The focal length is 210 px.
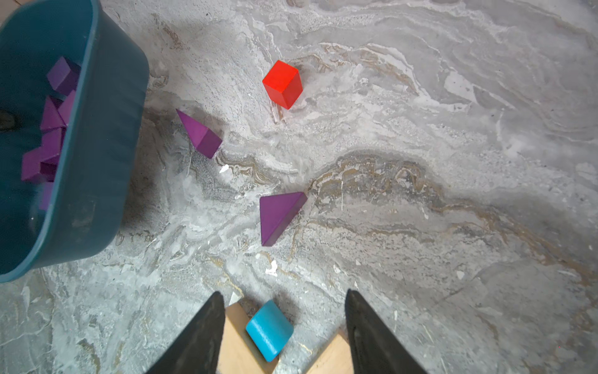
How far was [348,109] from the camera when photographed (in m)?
0.227

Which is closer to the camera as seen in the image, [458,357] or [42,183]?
[458,357]

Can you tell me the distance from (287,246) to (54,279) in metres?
0.313

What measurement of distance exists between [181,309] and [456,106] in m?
0.331

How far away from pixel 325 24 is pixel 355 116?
130 mm

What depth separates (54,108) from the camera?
22.4cm

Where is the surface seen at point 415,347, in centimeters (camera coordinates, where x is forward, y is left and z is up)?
(16.2, -10.0, -11.8)

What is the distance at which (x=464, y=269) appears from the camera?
16.6cm

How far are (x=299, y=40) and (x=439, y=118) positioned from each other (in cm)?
18.5

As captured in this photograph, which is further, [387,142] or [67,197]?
[387,142]

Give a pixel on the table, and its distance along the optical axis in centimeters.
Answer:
(421, 194), 18.7 centimeters

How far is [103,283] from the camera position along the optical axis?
0.249m

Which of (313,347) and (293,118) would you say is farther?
(293,118)

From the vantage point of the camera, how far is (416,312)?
0.167m

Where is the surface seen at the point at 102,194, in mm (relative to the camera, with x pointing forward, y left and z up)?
(183, 160, -9)

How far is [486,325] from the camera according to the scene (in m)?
0.155

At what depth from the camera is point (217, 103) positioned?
277mm

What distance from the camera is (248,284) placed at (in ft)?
0.676
